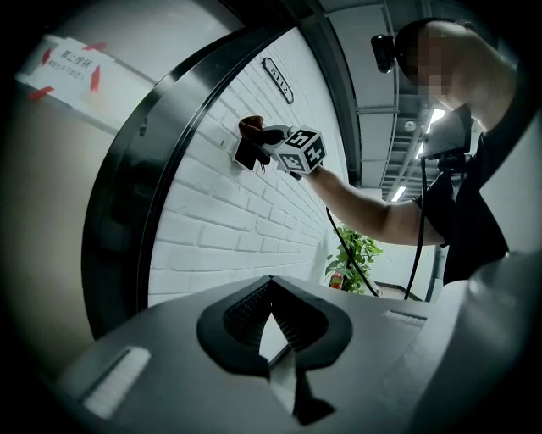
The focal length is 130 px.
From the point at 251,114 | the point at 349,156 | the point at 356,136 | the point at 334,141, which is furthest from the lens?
the point at 349,156

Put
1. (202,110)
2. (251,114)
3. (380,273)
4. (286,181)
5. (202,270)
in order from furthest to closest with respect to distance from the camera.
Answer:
(380,273), (286,181), (251,114), (202,270), (202,110)

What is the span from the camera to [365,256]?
1.154m

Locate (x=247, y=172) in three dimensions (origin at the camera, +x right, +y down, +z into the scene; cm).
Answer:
(-7.6, -13.8, 39.2)

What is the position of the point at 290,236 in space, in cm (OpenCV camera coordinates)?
(9.9, 11.4, 67.5)

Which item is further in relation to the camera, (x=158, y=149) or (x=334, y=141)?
(x=334, y=141)

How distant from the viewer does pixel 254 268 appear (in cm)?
46.8

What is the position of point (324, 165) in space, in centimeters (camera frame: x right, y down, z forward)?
(50.3, -47.3, 111.5)

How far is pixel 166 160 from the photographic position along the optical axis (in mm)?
182

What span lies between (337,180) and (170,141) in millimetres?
369

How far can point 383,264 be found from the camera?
3.365m

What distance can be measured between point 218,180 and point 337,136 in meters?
1.962

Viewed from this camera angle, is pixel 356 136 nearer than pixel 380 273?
Yes

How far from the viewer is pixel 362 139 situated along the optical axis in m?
1.838

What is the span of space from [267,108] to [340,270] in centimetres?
135.9

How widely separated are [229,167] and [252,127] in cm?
12.4

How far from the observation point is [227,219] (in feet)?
1.156

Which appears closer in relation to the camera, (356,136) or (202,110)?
(202,110)

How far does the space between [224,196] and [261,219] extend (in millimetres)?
175

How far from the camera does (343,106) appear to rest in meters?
1.614

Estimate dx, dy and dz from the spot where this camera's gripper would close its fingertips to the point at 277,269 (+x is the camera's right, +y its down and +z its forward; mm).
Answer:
(21, 218, 499)

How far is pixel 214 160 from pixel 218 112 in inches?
5.50

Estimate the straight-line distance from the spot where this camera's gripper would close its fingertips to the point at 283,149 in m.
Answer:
0.232

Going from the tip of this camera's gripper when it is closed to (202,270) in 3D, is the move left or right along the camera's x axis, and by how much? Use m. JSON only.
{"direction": "left", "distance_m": 0.190}

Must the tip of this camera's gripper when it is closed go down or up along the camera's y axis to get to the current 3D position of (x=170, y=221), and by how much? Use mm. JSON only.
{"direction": "up", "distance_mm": 40}

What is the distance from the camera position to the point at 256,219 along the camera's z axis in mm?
448

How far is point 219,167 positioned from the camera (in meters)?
0.313
